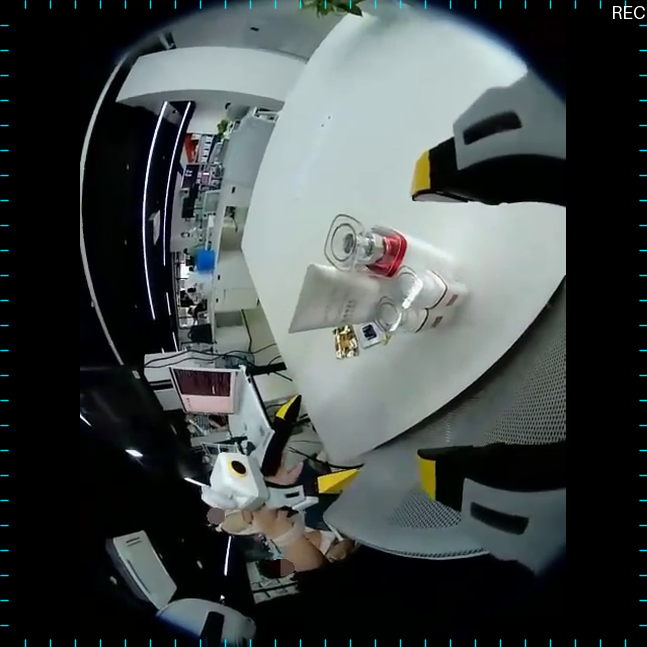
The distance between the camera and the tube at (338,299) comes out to 0.163 metres.
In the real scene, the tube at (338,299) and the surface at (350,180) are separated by 0.314 metres, point to point.
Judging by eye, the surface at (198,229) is 4.400 metres from the camera.
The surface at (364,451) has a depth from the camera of 0.377 metres.
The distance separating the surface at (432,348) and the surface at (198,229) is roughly 5.835 metres.
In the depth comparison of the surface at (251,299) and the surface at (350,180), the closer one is the surface at (350,180).
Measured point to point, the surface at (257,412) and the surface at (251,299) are 2.737 metres apart.
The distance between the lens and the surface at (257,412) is 0.546 metres.
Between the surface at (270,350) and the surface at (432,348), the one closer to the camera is the surface at (432,348).
